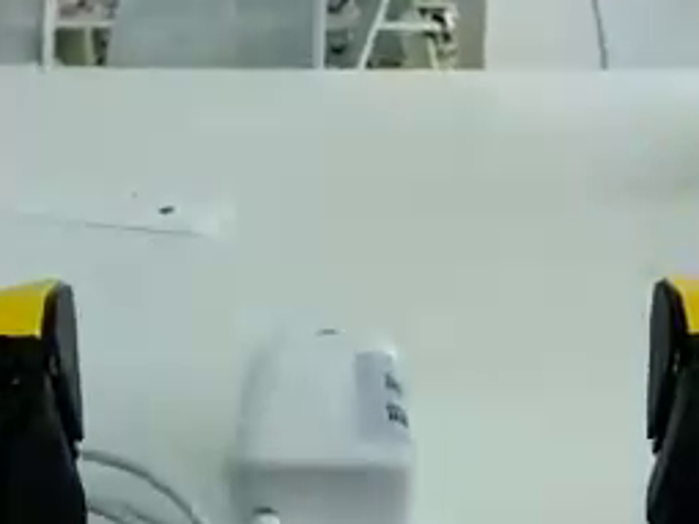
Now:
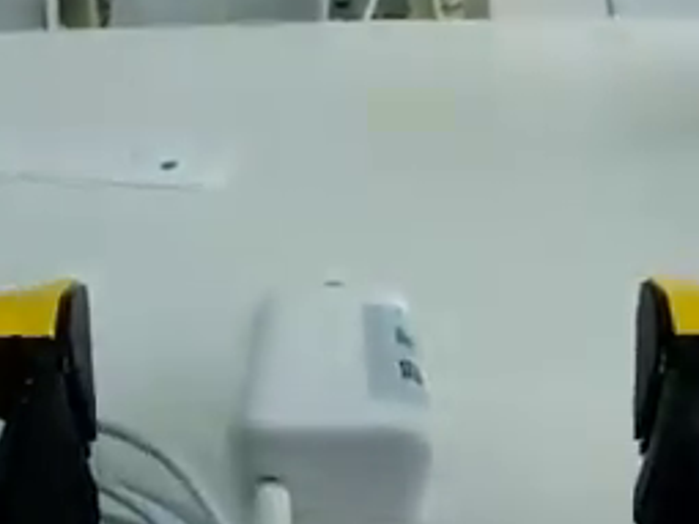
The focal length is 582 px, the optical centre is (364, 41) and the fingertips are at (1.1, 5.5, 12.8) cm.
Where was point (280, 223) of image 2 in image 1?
[275, 271]
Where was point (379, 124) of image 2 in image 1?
[373, 174]
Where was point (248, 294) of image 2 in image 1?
[243, 340]
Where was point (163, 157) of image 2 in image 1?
[161, 202]
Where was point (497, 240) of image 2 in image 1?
[486, 290]
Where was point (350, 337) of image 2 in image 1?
[342, 381]
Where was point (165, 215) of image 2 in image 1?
[162, 259]
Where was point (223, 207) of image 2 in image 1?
[219, 253]
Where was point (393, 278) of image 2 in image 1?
[383, 327]
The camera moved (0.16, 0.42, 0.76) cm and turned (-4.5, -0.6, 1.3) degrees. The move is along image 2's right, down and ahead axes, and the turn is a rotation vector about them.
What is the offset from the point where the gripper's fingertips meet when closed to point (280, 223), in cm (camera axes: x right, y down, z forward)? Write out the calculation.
Same point in image 1: (275, 271)
Lens distortion: too large to triangulate
Depth ≈ 23.7 cm
Right of the camera ≈ -3.5 cm
Down from the camera ≈ 7.7 cm
Offset = (right, down, depth) - fingertips = (-3.5, 7.7, 23.7) - (1.1, 5.5, 12.8) = (-4.6, 2.2, 10.9) cm
Between the fingers? no
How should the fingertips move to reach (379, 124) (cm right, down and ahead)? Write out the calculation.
Same point in image 1: (373, 174)
Lens distortion: small
Without the rotation = (373, 174) rotated by (4.5, 0.6, -1.3) degrees = (381, 126)
Parallax in x = 381 - 379 = 2 px, too small to triangulate
Depth ≈ 37.6 cm
Right of the camera = (x - centre x) · depth / focal length = (379 - 364) · 37.6 / 582 = 1.0 cm
Down from the camera = (y - centre y) · depth / focal length = (124 - 41) · 37.6 / 582 = 5.4 cm
Offset = (right, down, depth) - fingertips = (1.0, 5.4, 37.6) - (1.1, 5.5, 12.8) = (-0.1, -0.1, 24.8) cm
Between the fingers? no
